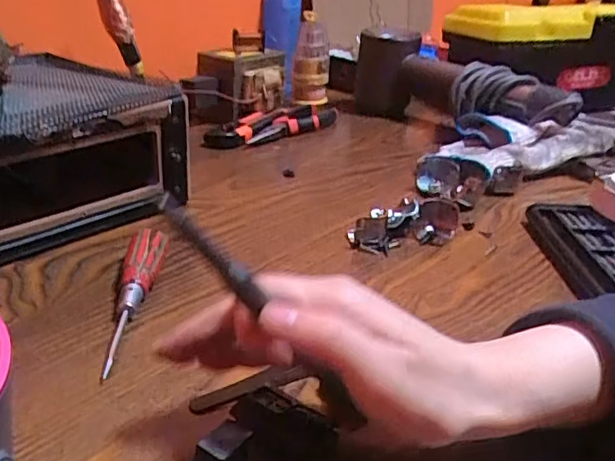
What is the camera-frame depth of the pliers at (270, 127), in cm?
70.4
